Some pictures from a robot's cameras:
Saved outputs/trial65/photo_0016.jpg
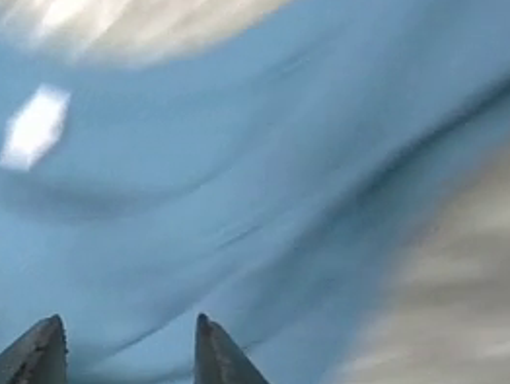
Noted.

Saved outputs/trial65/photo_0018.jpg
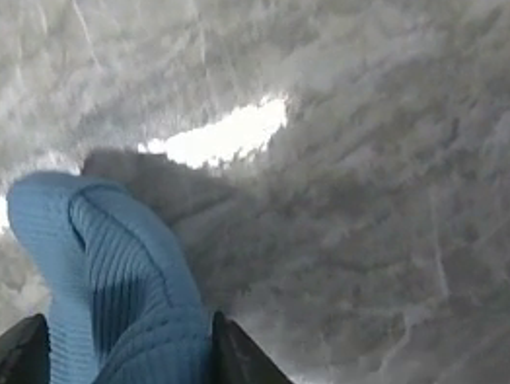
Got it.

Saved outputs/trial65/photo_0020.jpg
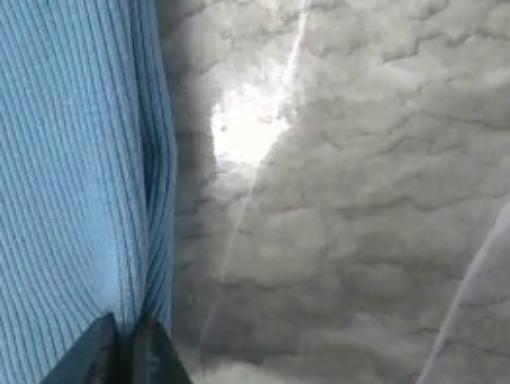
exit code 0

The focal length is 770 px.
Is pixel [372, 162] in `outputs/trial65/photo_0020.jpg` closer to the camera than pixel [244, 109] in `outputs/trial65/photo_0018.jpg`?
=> Yes.
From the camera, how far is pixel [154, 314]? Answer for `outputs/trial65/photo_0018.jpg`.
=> ~14.0 cm.
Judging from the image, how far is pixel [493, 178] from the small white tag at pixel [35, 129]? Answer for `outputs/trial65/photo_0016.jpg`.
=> ~13.2 cm.
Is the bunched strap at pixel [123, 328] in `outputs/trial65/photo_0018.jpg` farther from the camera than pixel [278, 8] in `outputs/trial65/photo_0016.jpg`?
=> No.
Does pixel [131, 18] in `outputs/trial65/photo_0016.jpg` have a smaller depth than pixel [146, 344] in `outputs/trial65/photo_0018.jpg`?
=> No.
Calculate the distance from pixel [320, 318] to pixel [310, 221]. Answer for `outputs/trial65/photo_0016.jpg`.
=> ~2.8 cm.
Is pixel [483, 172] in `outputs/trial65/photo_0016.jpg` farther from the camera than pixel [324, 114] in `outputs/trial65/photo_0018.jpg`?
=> Yes.
